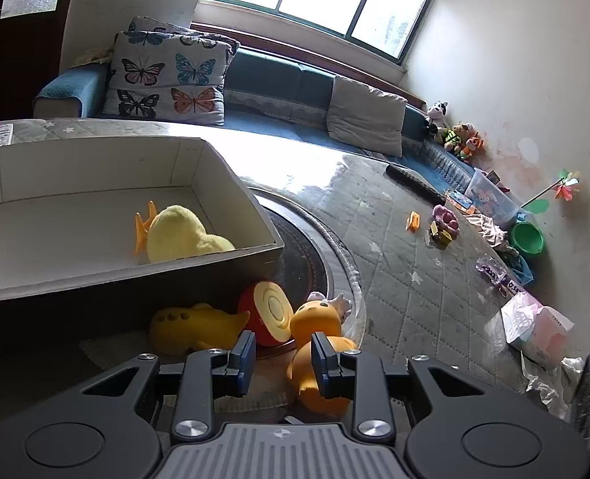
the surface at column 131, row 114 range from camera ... 123.8 cm
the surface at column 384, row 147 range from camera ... 203.4 cm
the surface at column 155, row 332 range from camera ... 19.0 cm
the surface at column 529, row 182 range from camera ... 166.8 cm
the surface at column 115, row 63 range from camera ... 116.9 cm
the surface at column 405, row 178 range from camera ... 70.0 cm
